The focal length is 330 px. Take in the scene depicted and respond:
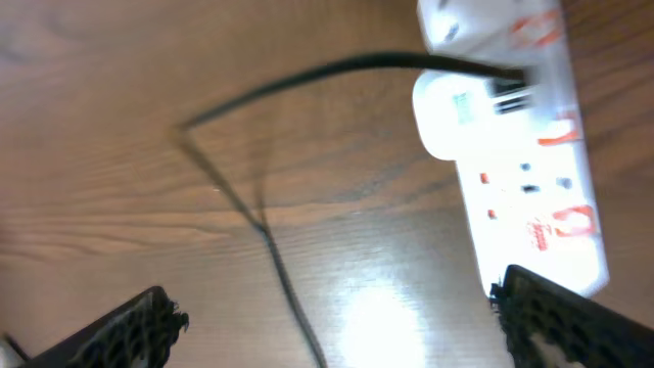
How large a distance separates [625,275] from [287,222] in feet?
0.76

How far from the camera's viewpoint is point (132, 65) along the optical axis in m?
0.31

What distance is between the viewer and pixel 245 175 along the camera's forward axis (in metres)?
0.28

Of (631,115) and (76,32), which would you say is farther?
(76,32)

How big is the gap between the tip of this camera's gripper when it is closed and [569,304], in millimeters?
58

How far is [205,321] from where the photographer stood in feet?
1.07

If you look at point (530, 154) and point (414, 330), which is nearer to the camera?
point (530, 154)

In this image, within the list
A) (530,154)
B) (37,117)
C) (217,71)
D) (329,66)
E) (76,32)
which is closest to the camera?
(530,154)

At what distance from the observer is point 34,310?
42.2cm

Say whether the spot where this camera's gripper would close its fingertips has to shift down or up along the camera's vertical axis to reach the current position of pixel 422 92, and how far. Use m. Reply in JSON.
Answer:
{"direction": "up", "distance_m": 0.082}

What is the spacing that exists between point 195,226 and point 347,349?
17.5cm

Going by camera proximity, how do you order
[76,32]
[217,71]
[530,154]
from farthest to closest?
[76,32]
[217,71]
[530,154]

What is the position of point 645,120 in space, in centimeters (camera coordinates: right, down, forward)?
(18.5, -3.6, 18.9)

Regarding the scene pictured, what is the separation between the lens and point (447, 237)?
23.6cm

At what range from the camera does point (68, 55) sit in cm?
33.5

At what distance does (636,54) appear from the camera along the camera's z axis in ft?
0.61

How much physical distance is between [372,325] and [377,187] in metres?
0.11

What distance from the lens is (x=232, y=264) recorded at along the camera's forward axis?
0.30m

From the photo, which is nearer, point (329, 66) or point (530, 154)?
point (530, 154)

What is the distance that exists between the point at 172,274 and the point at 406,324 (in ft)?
0.75

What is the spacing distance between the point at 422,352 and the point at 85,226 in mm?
368

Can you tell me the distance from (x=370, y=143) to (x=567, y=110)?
0.392 feet

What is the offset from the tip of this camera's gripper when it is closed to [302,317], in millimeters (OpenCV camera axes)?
(-18, 82, 192)

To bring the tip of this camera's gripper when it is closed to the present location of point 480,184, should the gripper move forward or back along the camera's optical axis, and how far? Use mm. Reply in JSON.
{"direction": "forward", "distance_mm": 104}

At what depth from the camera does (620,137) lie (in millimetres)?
194

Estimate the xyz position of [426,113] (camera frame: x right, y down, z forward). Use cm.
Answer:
(5.5, -3.6, 17.6)

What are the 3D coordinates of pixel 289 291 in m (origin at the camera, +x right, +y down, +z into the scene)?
(-0.030, 0.095, 0.288)
